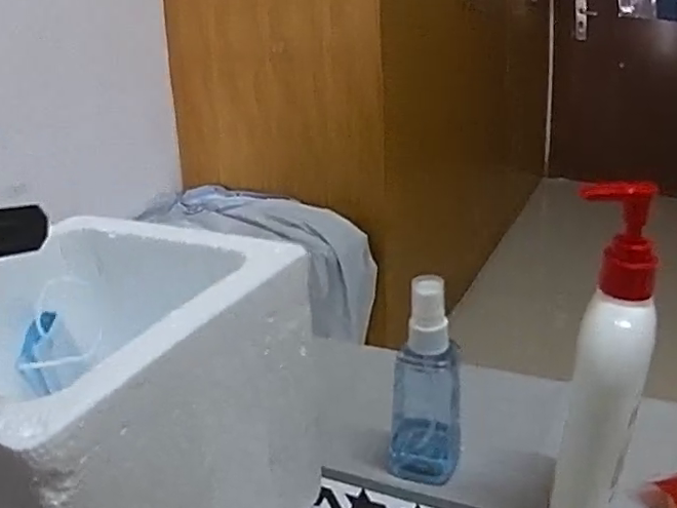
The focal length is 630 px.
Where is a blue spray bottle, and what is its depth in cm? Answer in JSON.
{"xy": [424, 450], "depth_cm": 37.6}
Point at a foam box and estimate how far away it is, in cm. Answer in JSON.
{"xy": [178, 454], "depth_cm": 24.1}
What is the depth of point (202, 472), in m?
0.26
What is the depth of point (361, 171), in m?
1.41
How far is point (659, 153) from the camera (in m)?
3.24
